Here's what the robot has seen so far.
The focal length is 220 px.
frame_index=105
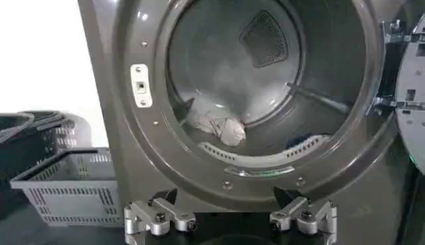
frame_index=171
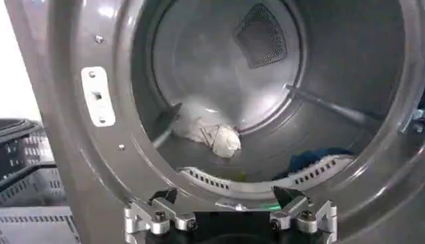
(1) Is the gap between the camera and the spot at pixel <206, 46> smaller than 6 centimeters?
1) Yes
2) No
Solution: 2) No
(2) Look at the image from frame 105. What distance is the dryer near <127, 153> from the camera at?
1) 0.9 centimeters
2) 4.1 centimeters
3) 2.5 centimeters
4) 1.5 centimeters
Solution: 2) 4.1 centimeters
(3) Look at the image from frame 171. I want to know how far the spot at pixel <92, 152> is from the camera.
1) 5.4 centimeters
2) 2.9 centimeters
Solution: 2) 2.9 centimeters
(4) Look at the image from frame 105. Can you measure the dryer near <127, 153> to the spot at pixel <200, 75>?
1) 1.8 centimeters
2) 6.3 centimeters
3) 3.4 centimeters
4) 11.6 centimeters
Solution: 2) 6.3 centimeters
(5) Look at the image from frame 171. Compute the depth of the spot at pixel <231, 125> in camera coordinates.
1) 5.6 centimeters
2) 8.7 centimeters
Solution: 2) 8.7 centimeters
